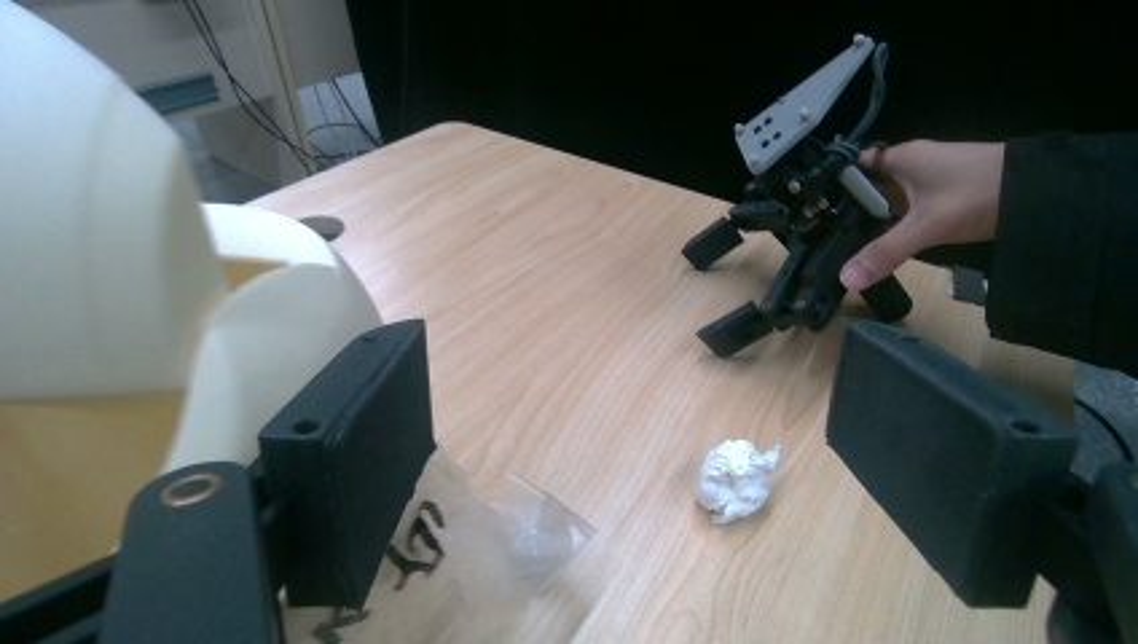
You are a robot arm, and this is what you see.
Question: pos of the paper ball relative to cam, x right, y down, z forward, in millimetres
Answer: (75, 70, 261)

